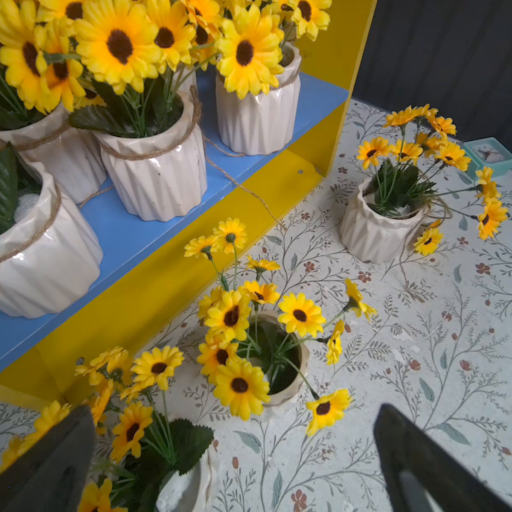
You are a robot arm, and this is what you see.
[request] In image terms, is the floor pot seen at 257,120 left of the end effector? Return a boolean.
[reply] false
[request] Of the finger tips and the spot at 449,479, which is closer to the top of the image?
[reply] The finger tips are closer to the top edge than the spot at 449,479.
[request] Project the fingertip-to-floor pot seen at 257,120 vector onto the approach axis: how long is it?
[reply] The approach depth from the fingertips to the floor pot seen at 257,120 is about 10.0 inches.
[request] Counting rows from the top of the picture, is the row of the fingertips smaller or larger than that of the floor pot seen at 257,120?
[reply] The row number is larger for the fingertips.
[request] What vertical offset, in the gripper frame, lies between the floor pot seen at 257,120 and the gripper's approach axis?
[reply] For the arm to point straight at the floor pot seen at 257,120, its up/down shift in the gripper's own frame is 2.8 inches up.
